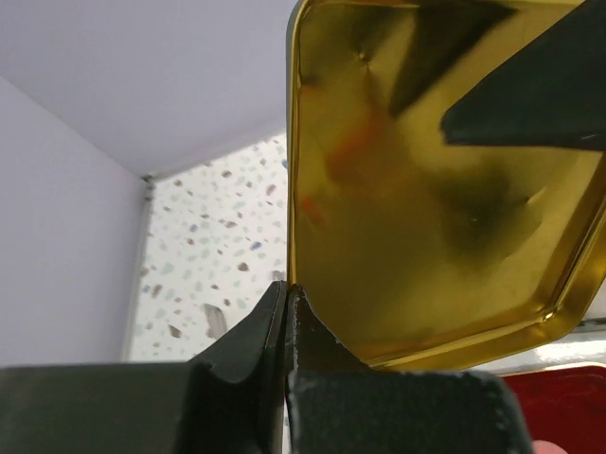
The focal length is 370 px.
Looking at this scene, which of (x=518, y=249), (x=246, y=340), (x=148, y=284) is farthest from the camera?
(x=148, y=284)

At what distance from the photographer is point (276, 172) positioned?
0.636 metres

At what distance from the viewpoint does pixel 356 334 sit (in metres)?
0.181

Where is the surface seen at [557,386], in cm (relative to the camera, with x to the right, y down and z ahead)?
(24.1, 15.2, 35.4)

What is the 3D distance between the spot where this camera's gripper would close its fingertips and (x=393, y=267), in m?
0.054

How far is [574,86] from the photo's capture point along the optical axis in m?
0.102

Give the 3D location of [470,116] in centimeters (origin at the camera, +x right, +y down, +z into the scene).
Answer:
(5.2, -3.6, 11.7)

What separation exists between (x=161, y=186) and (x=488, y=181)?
27.44 inches

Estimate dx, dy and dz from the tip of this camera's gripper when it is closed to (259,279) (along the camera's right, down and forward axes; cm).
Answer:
(-6.5, 4.9, 40.2)

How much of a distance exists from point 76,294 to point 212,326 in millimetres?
240

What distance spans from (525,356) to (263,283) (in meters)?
0.339

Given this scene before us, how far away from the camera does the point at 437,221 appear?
0.170m

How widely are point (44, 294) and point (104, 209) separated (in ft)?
0.659

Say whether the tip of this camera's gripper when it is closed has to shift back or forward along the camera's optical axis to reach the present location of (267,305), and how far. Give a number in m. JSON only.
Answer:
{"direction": "back", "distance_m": 0.033}

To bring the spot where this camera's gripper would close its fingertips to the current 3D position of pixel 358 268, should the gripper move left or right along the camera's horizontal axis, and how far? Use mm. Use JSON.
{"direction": "right", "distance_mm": 30}

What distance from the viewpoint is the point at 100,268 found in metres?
0.646

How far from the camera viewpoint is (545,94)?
105mm

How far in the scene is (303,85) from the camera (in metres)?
0.123

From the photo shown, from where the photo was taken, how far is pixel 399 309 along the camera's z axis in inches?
7.26

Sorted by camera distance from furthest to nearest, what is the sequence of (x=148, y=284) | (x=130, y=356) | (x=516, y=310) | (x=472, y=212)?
(x=148, y=284) > (x=130, y=356) > (x=516, y=310) > (x=472, y=212)

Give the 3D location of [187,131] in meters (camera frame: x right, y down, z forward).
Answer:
(-0.232, -0.187, 0.700)

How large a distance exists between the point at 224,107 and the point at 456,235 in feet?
1.879

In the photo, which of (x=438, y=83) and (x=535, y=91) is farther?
(x=438, y=83)

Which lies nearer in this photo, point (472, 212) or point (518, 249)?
point (472, 212)

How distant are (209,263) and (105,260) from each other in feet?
0.694

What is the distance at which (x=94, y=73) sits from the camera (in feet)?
1.897

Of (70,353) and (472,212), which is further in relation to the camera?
(70,353)
